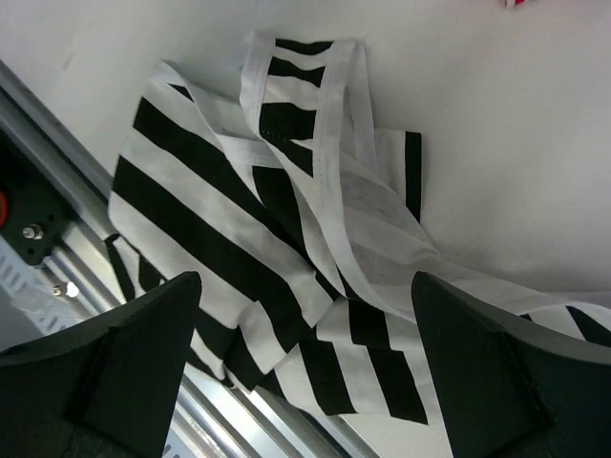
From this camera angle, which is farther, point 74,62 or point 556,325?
point 74,62

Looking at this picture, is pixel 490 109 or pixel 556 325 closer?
pixel 556 325

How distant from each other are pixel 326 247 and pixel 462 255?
0.097 meters

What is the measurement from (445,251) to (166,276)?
16.6cm

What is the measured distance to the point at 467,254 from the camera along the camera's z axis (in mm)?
231

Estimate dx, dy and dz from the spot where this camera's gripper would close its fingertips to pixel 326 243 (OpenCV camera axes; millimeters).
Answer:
(10, -14, 40)

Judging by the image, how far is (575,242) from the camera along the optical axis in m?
0.214

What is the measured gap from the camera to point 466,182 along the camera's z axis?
0.741 ft

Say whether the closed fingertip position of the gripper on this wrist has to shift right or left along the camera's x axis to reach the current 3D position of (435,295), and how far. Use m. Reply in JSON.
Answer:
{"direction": "right", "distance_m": 0.044}

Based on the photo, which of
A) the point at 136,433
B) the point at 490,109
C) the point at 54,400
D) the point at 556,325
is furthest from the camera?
the point at 490,109

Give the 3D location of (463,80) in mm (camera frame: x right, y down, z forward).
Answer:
(91, -90, 219)

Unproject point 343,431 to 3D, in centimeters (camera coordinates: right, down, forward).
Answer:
(2.5, 14.6, 27.3)

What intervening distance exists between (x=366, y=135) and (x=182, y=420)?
0.889ft

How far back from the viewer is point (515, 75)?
0.211 metres

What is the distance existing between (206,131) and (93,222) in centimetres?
15.9

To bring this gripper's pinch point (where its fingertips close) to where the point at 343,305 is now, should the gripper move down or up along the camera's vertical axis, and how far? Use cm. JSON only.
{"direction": "down", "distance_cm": 2.2}

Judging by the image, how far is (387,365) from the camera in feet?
0.708

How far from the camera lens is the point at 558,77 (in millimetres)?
205

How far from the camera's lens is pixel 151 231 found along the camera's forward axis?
0.206 metres

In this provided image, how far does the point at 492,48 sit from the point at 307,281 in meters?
0.170

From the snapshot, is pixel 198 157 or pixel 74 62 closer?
pixel 198 157

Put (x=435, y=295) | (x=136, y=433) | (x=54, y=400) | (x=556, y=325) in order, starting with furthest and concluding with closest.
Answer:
(x=556, y=325), (x=435, y=295), (x=136, y=433), (x=54, y=400)

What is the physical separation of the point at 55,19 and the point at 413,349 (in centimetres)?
35.8

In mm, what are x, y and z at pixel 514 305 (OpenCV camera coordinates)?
(111, 39, 202)

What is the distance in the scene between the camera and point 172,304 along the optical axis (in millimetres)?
121

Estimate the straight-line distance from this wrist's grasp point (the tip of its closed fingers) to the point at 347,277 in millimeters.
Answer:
34

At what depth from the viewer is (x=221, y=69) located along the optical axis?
0.260 metres
